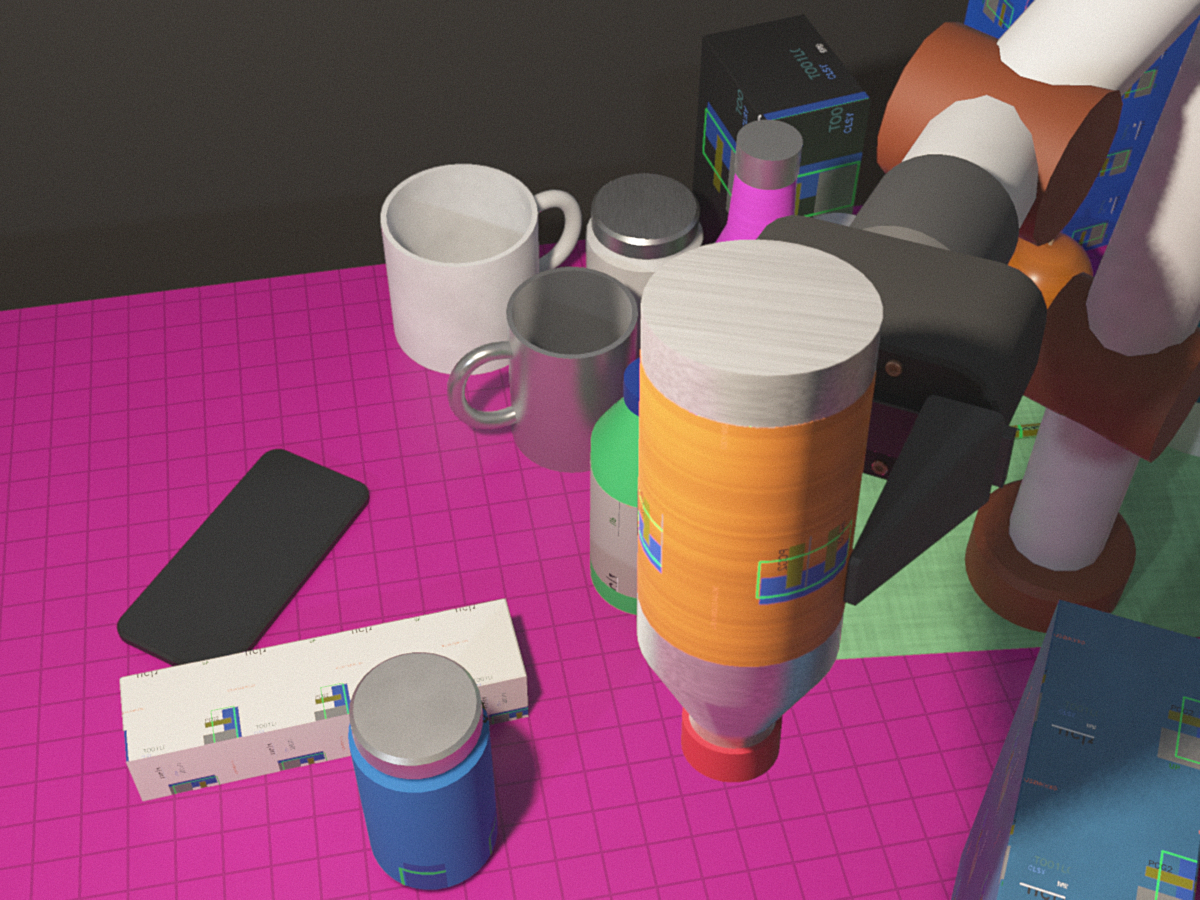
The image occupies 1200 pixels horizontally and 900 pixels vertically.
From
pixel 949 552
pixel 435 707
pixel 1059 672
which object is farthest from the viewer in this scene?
pixel 949 552

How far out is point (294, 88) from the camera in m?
1.251

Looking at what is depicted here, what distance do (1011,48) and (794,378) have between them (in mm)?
287

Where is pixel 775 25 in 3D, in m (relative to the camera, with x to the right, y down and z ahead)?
(0.101, -0.245, 0.919)

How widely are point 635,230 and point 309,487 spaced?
0.231 meters

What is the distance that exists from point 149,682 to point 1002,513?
44.0 cm

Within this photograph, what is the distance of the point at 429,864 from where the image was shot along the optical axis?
70.9 centimetres

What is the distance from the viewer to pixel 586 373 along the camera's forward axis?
0.840 metres

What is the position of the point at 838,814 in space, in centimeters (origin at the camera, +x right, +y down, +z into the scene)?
(11.4, 17.4, 76.1)

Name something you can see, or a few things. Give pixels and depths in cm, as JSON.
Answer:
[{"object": "jar", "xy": [424, 769], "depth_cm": 65.2}]

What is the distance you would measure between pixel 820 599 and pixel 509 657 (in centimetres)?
37.8

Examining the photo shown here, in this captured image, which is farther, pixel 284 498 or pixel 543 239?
pixel 543 239

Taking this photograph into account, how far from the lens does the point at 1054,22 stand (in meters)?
0.582

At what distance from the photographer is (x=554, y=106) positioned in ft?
4.303

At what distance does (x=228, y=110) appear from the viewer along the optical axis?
125.4 centimetres

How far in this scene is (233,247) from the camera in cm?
135.7

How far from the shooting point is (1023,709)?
0.618 meters

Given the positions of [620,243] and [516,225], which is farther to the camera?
[516,225]
